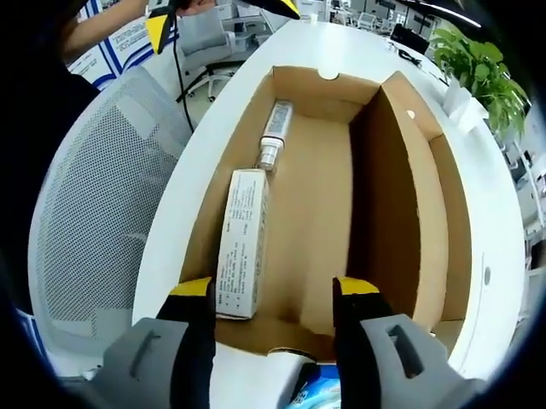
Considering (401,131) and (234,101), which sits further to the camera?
(234,101)

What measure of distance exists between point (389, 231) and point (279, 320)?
136 millimetres

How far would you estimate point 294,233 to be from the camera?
0.19 meters

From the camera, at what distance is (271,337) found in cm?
9.7

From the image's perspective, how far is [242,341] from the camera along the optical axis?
0.276ft

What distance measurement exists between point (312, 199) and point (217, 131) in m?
0.19

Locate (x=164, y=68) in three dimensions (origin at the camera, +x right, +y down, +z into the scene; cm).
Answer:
(-110.5, -134.2, 117.6)

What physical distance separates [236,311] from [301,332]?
0.190 ft

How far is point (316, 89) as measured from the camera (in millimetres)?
214

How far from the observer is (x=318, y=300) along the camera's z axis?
0.526 feet

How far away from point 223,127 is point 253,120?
0.11 meters

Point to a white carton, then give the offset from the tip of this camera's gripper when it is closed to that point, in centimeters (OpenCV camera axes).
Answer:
[242, 243], offset (-3.4, -2.5, 0.0)

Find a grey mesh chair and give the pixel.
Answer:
(94, 213)

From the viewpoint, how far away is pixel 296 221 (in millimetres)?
197

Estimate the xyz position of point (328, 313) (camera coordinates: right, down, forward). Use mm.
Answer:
(57, 116, 153)

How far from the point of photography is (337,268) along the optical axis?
17.3 cm

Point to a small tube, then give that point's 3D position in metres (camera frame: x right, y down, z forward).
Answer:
(273,136), at (-0.001, -0.080, 0.211)

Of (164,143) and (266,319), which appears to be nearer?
(266,319)

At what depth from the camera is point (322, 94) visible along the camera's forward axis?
0.711ft

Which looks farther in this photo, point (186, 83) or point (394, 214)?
point (186, 83)
